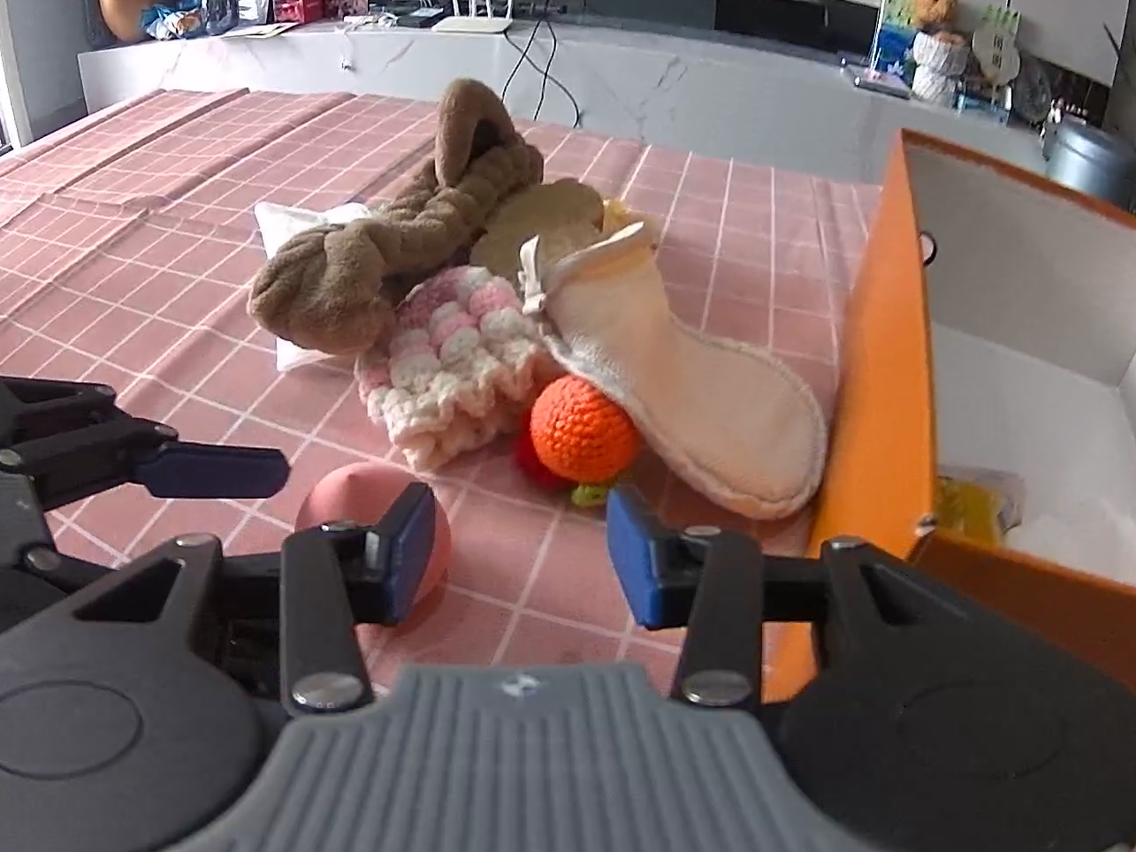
**Pick the orange crocheted fruit at <586, 438> as your reference: is the pink soft ball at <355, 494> to the left or to the right in the frame? Format: JSON**
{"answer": "left"}

**Considering only width, is the orange crocheted fruit at <586, 438> narrow enough to pass between fingers opened to 0.03 m? Format: JSON**
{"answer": false}

